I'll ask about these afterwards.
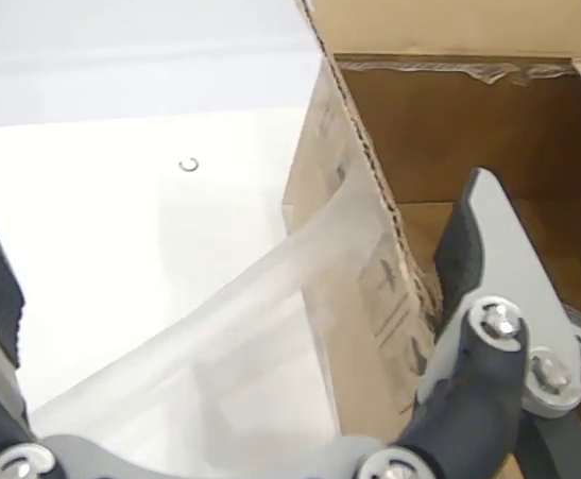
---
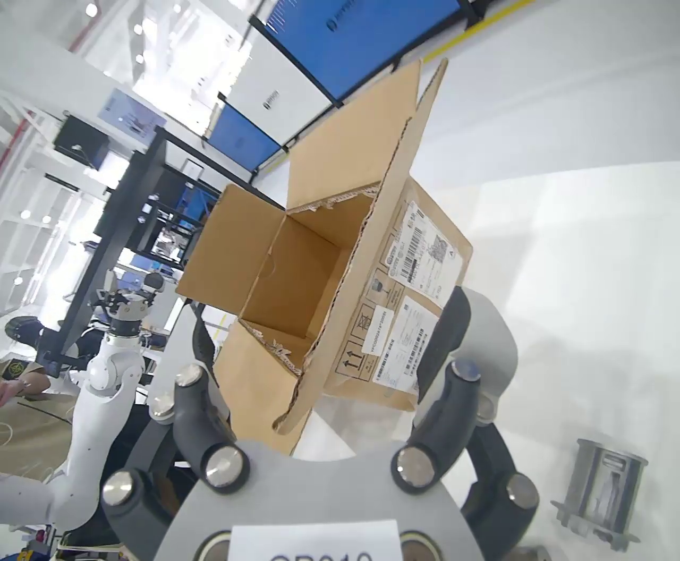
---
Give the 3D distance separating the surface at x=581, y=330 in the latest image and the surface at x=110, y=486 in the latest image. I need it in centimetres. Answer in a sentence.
It's about 33.4 cm.
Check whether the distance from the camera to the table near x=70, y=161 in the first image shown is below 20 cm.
No.
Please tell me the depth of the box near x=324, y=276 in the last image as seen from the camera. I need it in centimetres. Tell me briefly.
Depth: 57.4 cm.
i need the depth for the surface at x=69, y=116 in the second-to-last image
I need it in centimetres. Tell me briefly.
Close to 127.8 cm.
